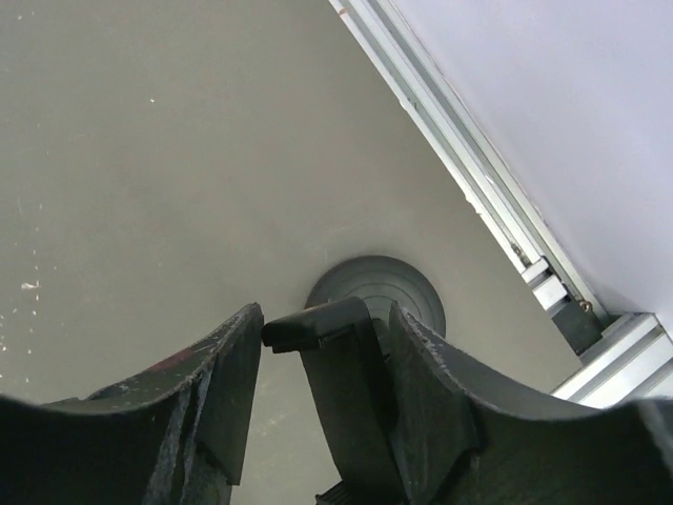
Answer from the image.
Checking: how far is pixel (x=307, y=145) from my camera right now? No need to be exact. 34 cm
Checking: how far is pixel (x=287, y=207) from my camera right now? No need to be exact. 33 cm
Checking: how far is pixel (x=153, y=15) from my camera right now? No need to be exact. 33 cm
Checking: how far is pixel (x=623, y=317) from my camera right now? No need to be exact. 37 cm
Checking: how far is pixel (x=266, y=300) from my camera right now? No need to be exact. 33 cm
